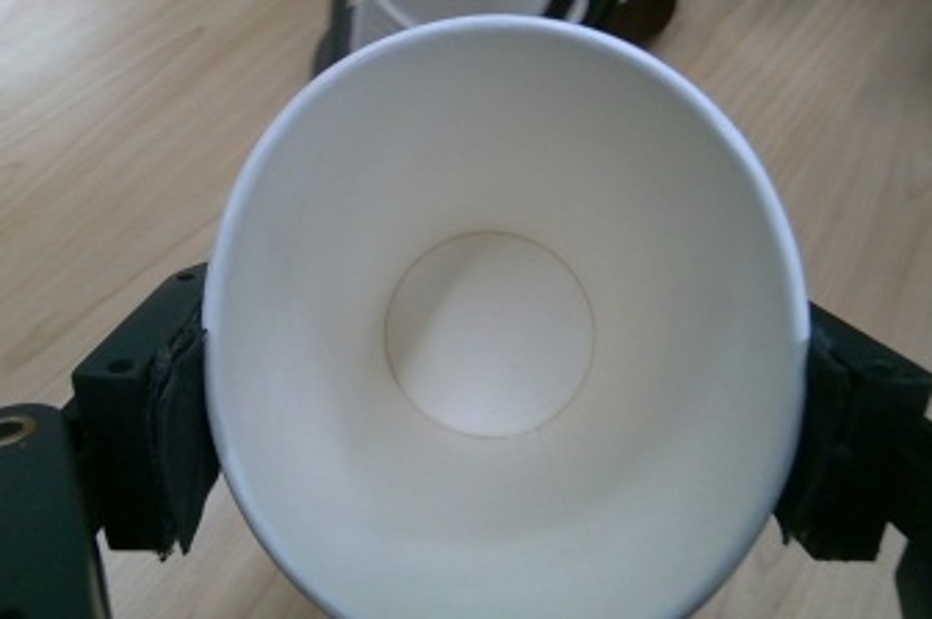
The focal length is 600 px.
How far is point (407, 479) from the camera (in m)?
0.10
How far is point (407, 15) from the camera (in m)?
0.18
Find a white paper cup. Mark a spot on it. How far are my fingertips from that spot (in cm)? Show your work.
Where the fingertips would meet: pixel (452, 327), depth ≈ 11.4 cm
White paper cup: pixel (510, 302), depth ≈ 12.7 cm
Ahead = object depth − fingertip depth = 12.7 − 11.4 = 1.3 cm
Right of the fingertips ≈ 1.3 cm
Down from the fingertips ≈ -0.4 cm
Total distance = √(ahead² + right² + down²) = √(1.3² + 1.3² + (-0.4)²) = 1.9 cm
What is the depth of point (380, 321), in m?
0.13
